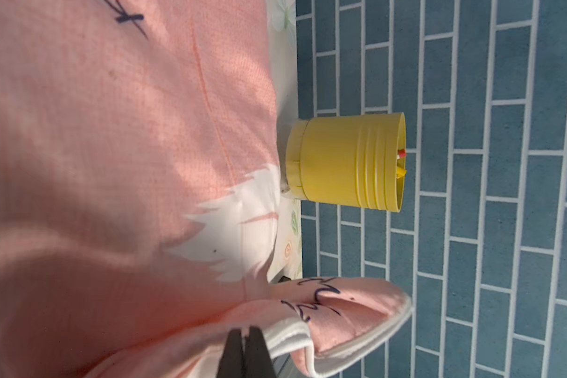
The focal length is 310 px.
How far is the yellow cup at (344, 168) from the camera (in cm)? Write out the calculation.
Real span: about 10.2 cm
Endpoints: (344, 204), (346, 117)
Span in the image = sqrt((346 - 344)^2 + (204 - 117)^2) = 87 px
Distance from the camera = focal length * real span / span in the image = 310 * 10.2 / 87 = 36.3 cm
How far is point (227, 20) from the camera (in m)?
0.163
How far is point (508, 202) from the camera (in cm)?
42.5
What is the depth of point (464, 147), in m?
0.443
